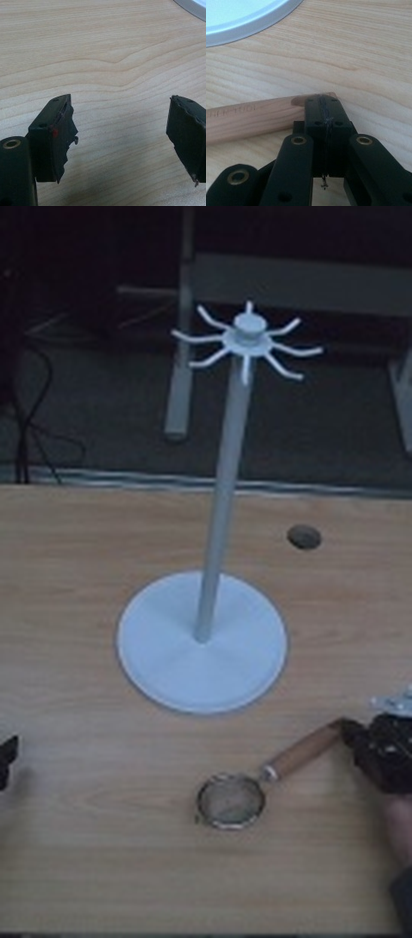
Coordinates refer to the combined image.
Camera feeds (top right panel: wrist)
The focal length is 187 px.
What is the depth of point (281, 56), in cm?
15.1
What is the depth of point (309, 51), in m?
0.151
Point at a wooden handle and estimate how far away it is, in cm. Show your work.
Position in the image: (214, 123)
Opposite edges: (214, 108), (219, 142)
Size in the image = √((219 - 214)² + (142 - 108)²) = 34 px
Actual size ≈ 2.1 cm
Distance = focal length · actual size / size in the image = 187 · 2.1 / 34 = 11.5 cm
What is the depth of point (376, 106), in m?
0.125
